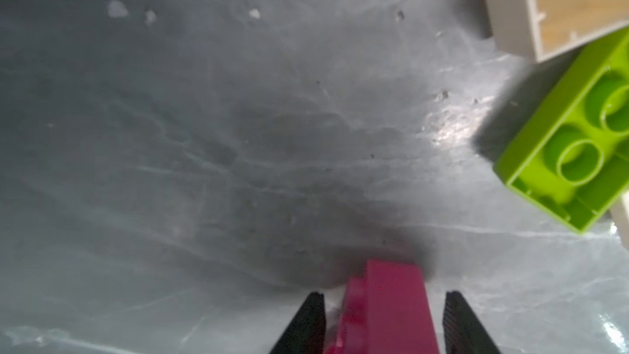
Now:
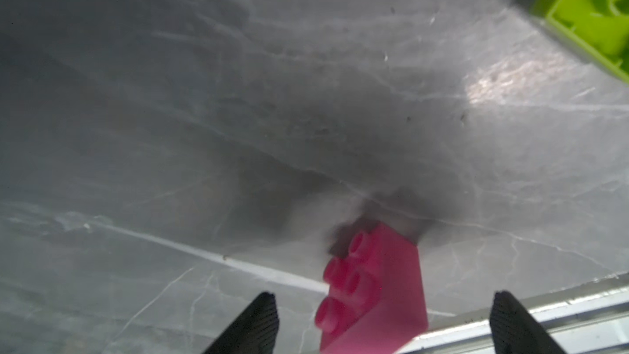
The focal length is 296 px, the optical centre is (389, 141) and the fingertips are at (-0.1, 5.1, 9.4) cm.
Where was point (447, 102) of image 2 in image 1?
[420, 229]
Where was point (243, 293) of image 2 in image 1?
out of view
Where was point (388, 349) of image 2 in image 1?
out of view
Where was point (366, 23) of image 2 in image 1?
[347, 165]
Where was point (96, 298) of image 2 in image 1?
out of view
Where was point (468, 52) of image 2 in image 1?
[439, 190]
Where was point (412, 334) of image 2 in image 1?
out of view
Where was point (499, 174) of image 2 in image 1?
[467, 288]
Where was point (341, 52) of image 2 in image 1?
[322, 188]
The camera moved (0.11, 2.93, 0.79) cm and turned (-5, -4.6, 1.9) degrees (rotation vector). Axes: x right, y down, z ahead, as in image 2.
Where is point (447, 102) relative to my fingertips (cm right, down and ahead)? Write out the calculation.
In image 1: (420, 229)
Lens distortion: small, but non-square pixels can throw off triangulation
Depth by eye ≈ 9.1 cm
Right of the camera = (x - centre x) · depth / focal length = (447 - 389) · 9.1 / 296 = 1.8 cm
Down from the camera = (y - centre y) · depth / focal length = (102 - 141) · 9.1 / 296 = -1.2 cm
Offset = (right, down, depth) - fingertips = (1.8, -1.2, 9.1) - (-0.1, 5.1, 9.4) = (1.9, -6.3, -0.3) cm
Between the fingers? no
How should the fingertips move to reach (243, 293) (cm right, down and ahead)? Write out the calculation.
In image 1: out of view, so can't triangulate
Depth by eye ≈ 12.5 cm
Right of the camera ≈ -6.2 cm
Down from the camera ≈ 6.0 cm
Offset = (right, down, depth) - fingertips = (-6.2, 6.0, 12.5) - (-0.1, 5.1, 9.4) = (-6.1, 0.9, 3.1) cm
Between the fingers? no
